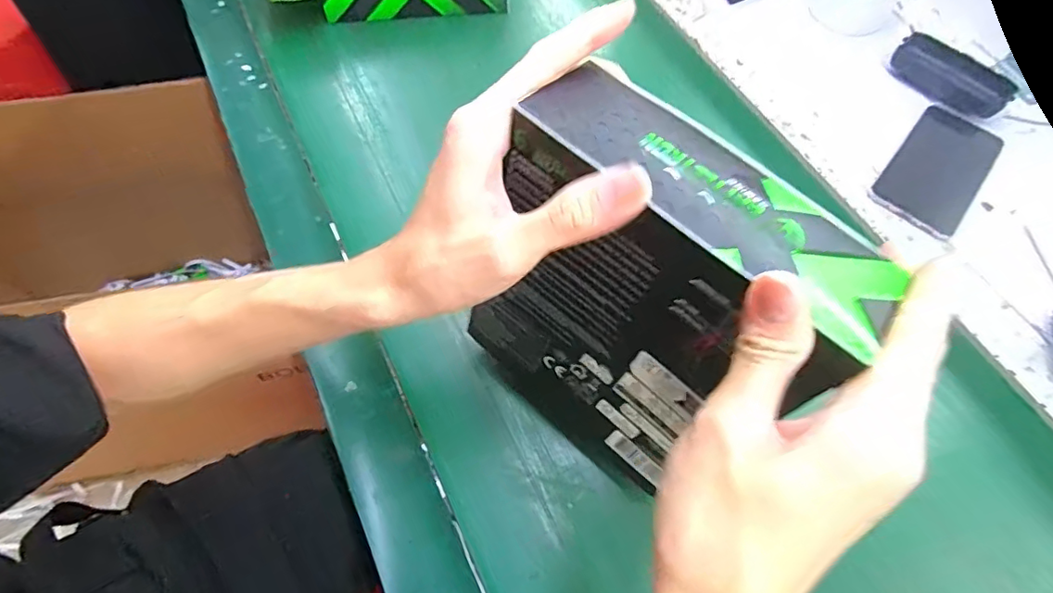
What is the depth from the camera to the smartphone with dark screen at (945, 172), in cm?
48.6
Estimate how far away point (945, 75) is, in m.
0.518
